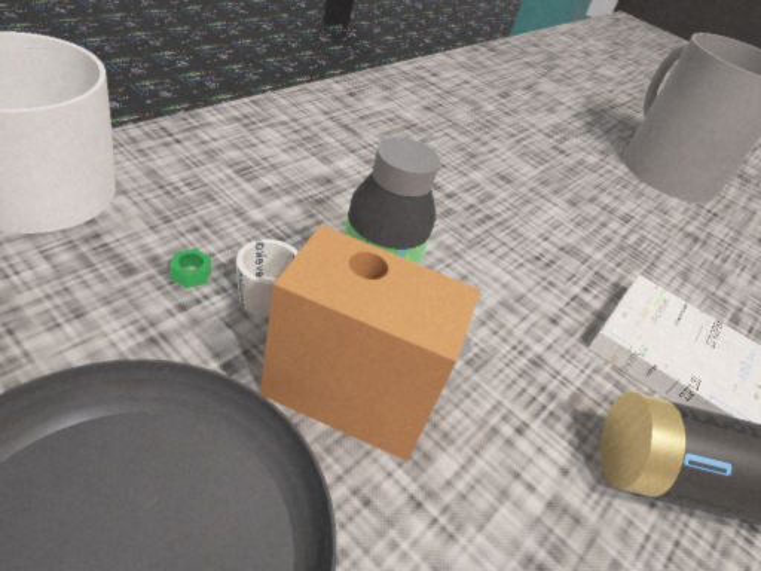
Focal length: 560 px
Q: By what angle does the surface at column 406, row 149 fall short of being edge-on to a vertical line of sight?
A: 90°
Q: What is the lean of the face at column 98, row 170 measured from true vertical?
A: 3°
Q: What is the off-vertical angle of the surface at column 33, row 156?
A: 2°
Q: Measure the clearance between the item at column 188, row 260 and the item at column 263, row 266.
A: 1.7 centimetres
